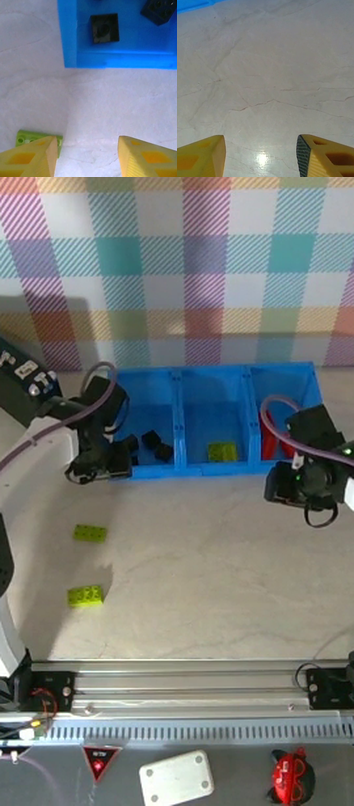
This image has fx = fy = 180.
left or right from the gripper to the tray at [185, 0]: Left
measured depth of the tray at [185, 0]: 8 inches
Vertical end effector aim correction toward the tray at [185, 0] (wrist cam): Up
